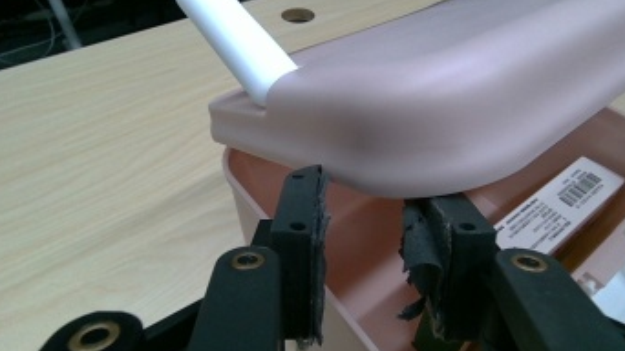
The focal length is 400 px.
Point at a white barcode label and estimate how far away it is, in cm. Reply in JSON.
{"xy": [547, 220], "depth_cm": 22.5}
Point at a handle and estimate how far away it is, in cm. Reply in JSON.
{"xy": [258, 63], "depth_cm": 15.0}
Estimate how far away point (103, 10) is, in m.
1.872
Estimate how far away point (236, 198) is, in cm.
20.2
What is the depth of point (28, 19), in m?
1.751
